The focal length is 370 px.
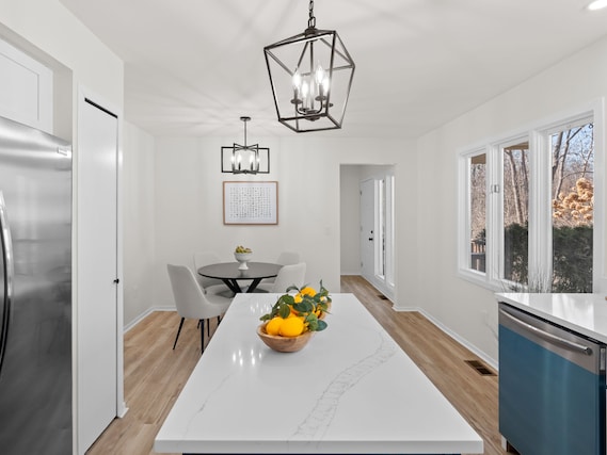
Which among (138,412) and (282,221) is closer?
(138,412)

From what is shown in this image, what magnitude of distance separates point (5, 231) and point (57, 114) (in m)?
0.98

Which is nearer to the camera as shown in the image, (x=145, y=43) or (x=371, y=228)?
(x=145, y=43)

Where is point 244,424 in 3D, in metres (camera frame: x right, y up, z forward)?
(-0.14, -0.46, 0.87)

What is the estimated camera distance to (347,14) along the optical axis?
199 centimetres

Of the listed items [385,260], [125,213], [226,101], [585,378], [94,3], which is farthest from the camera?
[385,260]

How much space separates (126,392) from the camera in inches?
112

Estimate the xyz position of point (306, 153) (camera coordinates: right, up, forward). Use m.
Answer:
(0.05, 1.01, 5.07)

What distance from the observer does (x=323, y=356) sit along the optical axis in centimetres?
127

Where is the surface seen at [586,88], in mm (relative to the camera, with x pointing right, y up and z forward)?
(1805, 885, 2314)

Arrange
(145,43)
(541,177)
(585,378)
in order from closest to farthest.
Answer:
1. (585,378)
2. (145,43)
3. (541,177)

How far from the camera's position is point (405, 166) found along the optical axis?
200 inches

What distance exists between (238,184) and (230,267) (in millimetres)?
1353

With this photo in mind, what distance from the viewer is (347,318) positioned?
174 cm

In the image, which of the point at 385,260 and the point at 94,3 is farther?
the point at 385,260

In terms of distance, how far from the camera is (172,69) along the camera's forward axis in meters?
2.79

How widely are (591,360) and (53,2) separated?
296cm

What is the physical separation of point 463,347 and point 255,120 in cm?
329

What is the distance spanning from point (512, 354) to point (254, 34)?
234 centimetres

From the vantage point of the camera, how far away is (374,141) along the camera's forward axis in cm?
507

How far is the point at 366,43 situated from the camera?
2326mm

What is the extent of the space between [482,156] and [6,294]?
3.83 meters

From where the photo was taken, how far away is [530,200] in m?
2.88
